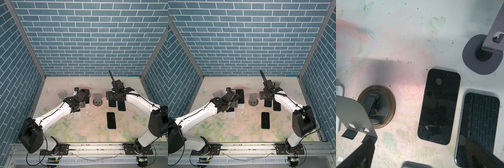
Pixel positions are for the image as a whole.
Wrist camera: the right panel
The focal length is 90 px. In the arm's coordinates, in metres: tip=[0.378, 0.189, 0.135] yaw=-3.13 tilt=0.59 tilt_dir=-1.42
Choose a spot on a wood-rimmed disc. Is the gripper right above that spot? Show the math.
Wood-rimmed disc: at (390, 100)
Going straight down, the gripper lands at: (422, 118)
Error right in the picture ≈ -0.075 m
Error up in the picture ≈ 0.036 m
Picture right, in the arm's axes = (cos(yaw), sin(yaw)) = (cos(-3.13), sin(-3.13)) = (-1.000, -0.012)
Picture up, in the arm's axes = (-sin(yaw), cos(yaw)) = (0.012, -1.000)
Move = error right × picture right + error up × picture up = -0.075 × (-1.000, -0.012) + 0.036 × (0.012, -1.000) = (0.075, -0.035) m
Goal = tip + move = (0.378, 0.189) + (0.075, -0.035) = (0.453, 0.154) m
Distance to move = √(0.075² + (-0.035)²) = 0.083 m
Lined up (within 0.02 m)? 0.083 ≥ 0.02, so no
